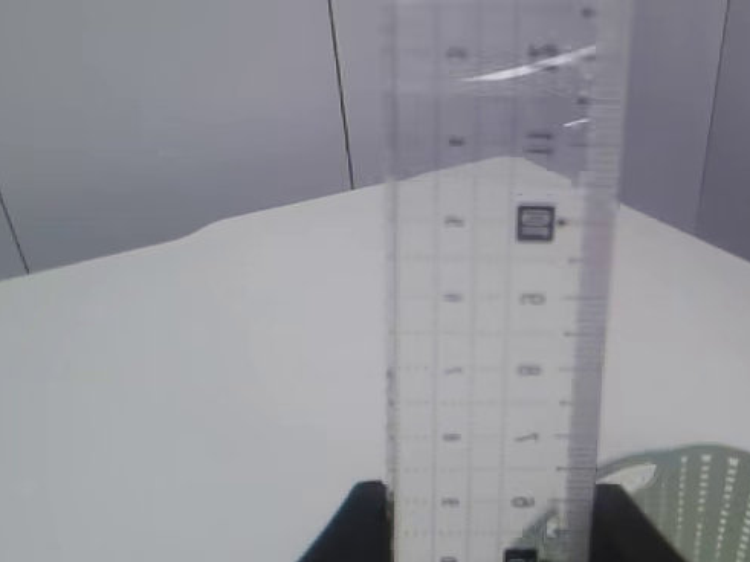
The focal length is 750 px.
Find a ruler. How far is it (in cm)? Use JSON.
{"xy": [509, 87], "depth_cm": 9.3}
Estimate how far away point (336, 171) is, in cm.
88.1
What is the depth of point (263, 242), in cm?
76.4
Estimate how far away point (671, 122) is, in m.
1.035
